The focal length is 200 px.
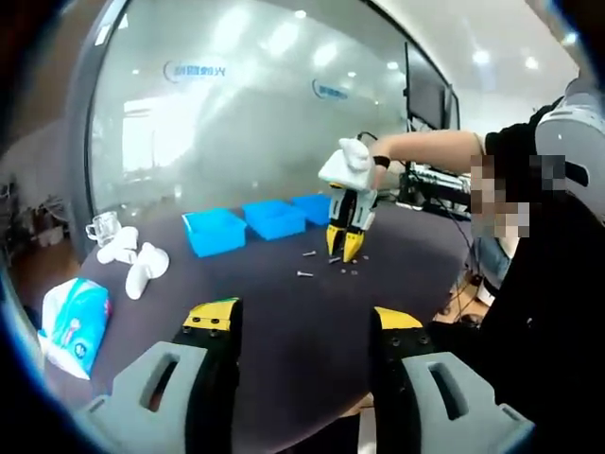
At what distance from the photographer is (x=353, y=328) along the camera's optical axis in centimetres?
20.8

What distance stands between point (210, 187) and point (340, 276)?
56.5 centimetres

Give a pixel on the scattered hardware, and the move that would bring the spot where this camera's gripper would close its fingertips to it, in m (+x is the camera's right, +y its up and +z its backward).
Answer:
(304, 274), offset (-0.003, -0.040, -0.193)

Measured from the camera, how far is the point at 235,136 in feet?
2.150

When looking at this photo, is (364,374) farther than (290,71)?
No

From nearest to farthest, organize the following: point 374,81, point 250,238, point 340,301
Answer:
1. point 340,301
2. point 250,238
3. point 374,81

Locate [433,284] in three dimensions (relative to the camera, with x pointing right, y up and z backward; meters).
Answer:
(0.214, -0.111, -0.280)

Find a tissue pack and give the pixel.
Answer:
(74, 323)

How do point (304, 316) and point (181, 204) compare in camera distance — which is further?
point (181, 204)

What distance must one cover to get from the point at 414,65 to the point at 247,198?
96.5 cm

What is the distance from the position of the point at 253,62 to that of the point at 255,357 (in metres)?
0.875

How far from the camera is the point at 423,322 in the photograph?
0.204m

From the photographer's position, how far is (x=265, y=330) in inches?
7.98

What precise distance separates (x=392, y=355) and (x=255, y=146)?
771mm

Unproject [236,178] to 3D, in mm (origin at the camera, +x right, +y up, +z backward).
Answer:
(-266, 153, -707)

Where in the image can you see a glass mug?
(102, 227)

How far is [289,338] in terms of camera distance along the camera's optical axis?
0.194m

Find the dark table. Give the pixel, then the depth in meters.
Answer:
(284,331), 0.204 meters

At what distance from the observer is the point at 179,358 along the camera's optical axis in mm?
52

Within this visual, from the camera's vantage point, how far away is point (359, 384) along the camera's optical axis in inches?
5.30

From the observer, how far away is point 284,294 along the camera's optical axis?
269 millimetres
